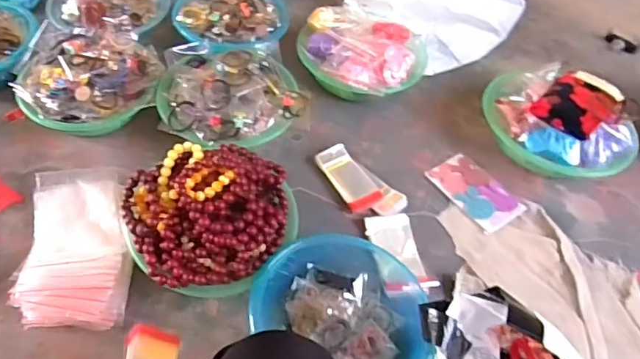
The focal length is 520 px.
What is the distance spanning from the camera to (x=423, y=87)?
1.080 metres

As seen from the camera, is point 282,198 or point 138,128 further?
point 138,128

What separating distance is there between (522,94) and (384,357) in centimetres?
54.7

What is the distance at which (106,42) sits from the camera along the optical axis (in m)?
0.876

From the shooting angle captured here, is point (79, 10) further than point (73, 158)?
Yes

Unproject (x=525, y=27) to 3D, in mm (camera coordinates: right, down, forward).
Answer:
(477, -363, 1300)

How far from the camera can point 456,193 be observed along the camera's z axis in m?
0.908

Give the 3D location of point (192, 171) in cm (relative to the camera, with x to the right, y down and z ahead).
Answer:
(-16.9, -1.1, 67.2)

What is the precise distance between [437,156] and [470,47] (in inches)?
12.97

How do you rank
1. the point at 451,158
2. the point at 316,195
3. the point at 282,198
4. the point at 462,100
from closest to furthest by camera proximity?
the point at 282,198, the point at 316,195, the point at 451,158, the point at 462,100

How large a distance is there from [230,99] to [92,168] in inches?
9.90

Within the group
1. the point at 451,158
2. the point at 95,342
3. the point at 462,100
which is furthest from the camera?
the point at 462,100

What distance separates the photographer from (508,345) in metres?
0.645

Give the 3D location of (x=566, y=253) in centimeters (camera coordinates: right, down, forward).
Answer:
(36.9, 11.0, 87.4)

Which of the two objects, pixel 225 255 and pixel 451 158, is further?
pixel 451 158

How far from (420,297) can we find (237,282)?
23.8 centimetres

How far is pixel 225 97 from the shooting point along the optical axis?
33.16 inches

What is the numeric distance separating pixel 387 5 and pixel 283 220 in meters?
0.601

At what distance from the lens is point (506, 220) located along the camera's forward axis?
888 mm

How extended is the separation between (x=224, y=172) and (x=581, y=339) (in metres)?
0.535

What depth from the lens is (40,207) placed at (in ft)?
2.376

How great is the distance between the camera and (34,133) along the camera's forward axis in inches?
34.62

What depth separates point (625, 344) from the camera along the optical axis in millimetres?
791
